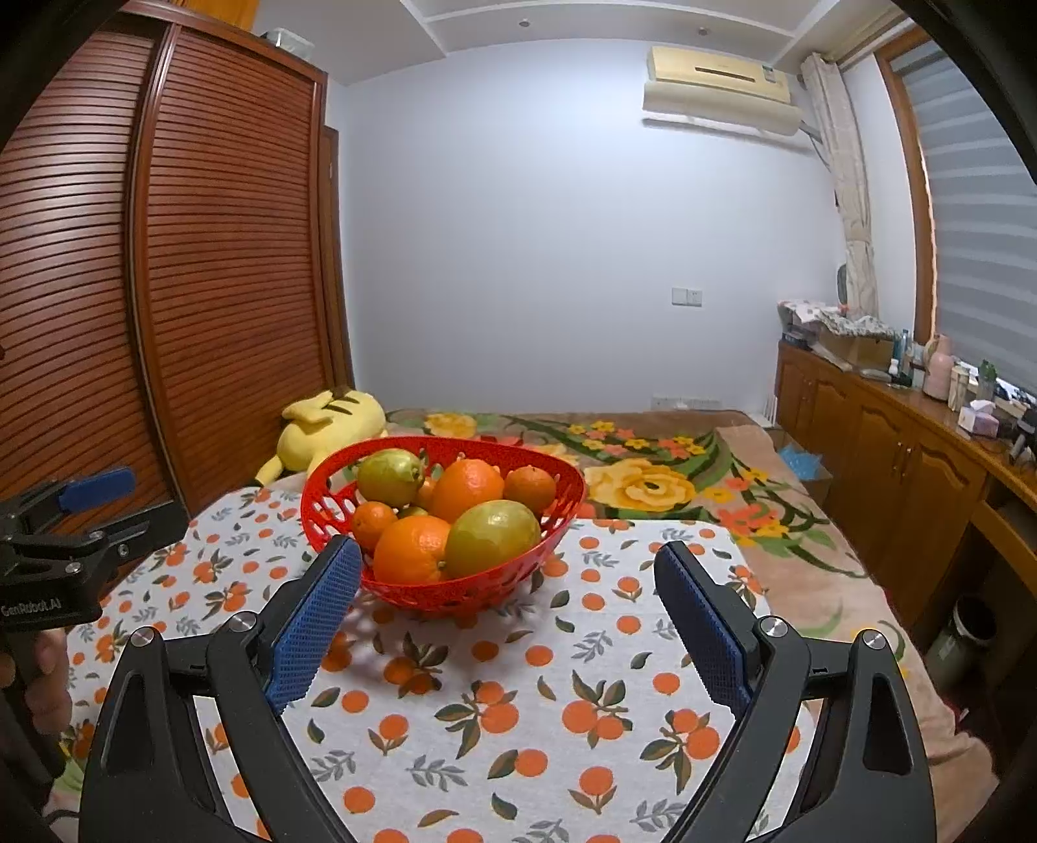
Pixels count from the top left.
- If this photo were printed and then turned round through a half circle, which side would the red basket at (325, 513) be on, right or left? Answer in JSON.
- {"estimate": "right"}
- If the yellow-green fruit at (491, 534) and the yellow plush toy traded places, would the yellow plush toy end up to the left or right of the yellow-green fruit at (491, 534)? Answer in JSON.
- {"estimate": "right"}
- Would a depth camera at this viewpoint give the yellow-green fruit at (491, 534) a greater depth reading than the yellow plush toy? Answer in JSON.
- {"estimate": "no"}
- If I push the yellow plush toy from its right side, will it move toward the centre or away from the centre of the photo? Answer in JSON.
- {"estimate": "away from the centre"}
